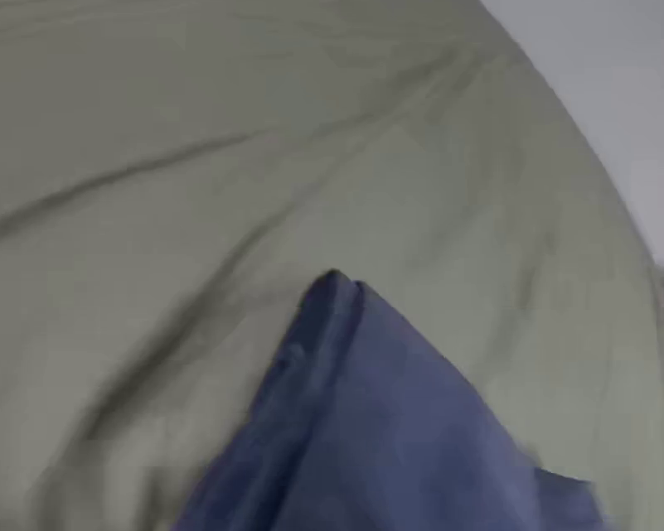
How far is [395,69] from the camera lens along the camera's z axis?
30.4cm

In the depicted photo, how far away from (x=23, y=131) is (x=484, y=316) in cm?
20.4

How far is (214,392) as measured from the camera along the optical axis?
0.112 metres

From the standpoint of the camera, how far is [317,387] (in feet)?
0.411

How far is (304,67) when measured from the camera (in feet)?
0.733

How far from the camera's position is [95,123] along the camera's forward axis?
129 mm

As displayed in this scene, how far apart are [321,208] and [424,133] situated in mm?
130

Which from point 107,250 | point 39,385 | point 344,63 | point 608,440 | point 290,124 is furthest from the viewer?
point 608,440

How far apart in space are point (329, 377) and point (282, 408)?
0.057 ft

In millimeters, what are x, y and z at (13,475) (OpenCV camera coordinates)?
(-63, 37, 72)

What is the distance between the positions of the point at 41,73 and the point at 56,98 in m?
0.012

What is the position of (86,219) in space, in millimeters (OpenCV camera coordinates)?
(-61, -15, 112)

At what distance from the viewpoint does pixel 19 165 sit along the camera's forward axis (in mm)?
106

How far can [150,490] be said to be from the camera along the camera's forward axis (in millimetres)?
88

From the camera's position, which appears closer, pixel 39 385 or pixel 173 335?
pixel 39 385

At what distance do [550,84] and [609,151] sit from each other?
0.682 ft

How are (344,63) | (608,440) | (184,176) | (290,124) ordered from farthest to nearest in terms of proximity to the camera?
(608,440), (344,63), (290,124), (184,176)

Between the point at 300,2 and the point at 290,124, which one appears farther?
the point at 300,2

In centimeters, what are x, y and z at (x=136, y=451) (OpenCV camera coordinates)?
(-4.3, 3.9, 9.1)

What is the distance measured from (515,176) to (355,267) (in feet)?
0.825

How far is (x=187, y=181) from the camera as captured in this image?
14.0 centimetres

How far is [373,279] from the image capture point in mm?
177

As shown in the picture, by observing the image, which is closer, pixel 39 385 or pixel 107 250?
pixel 39 385
